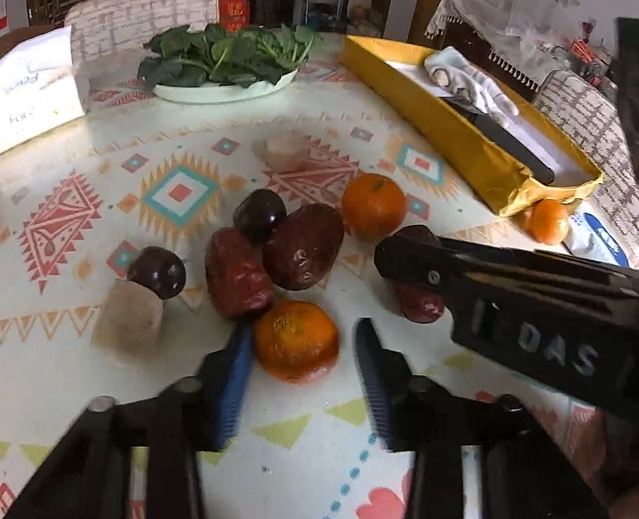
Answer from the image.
distance from camera to the spot at (257, 199)? 14.4 cm
Depth of the beige block located at (131, 325) from the viewer? 9.7 cm
From where this photo was taken, how far away is the spot at (500, 218)? 20.6 cm
Which one is less deep in the scene, the spot at (517, 133) or the spot at (141, 222)? the spot at (141, 222)
Depth of the spot at (184, 406) from the viewer? 6.8 cm
